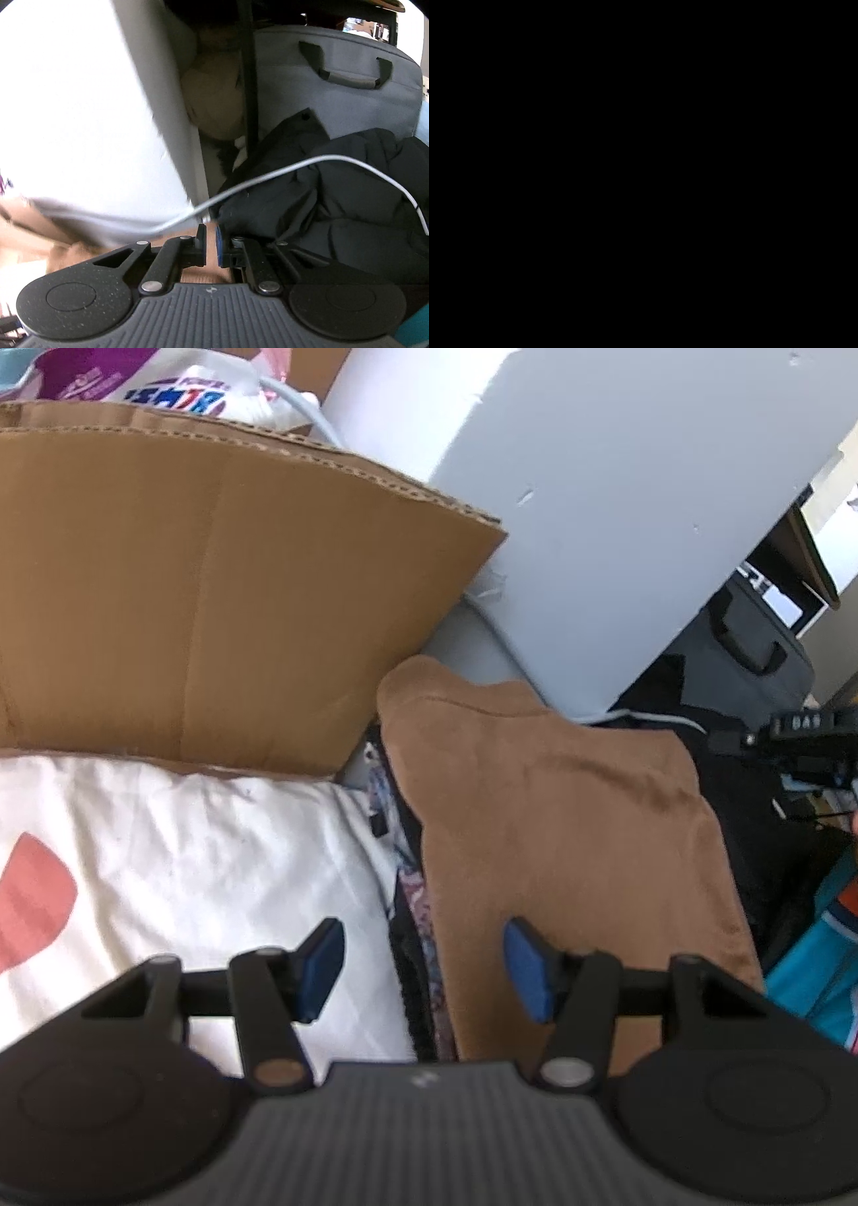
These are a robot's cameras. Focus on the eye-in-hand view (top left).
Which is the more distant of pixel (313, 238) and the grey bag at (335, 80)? The grey bag at (335, 80) is deeper.
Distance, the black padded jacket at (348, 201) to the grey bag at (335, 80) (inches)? I get 7.7 in.
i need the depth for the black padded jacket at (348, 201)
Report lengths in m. Estimated at 0.228 m.
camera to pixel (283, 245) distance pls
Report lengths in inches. Pixel (283, 245) sits about 3.3 in away.
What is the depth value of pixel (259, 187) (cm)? 27.4 cm or so.
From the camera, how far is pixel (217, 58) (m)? Somewhere near 0.379 m.
